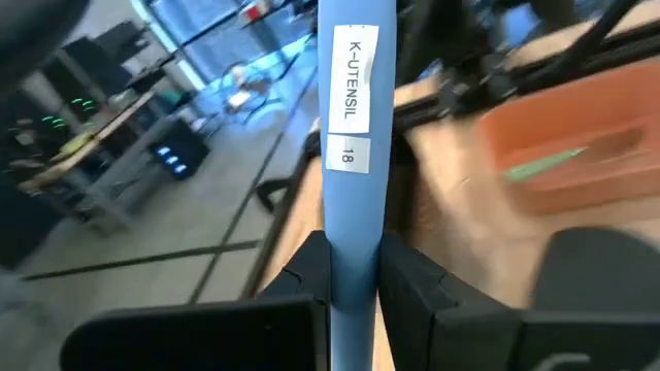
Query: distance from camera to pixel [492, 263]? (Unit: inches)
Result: 15.1 in
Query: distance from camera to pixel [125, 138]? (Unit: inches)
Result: 138.7 in
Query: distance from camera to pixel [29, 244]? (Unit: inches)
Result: 139.9 in
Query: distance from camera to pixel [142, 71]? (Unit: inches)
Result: 155.5 in
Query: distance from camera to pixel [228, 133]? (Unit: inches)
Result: 162.8 in
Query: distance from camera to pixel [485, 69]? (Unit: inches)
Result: 22.5 in
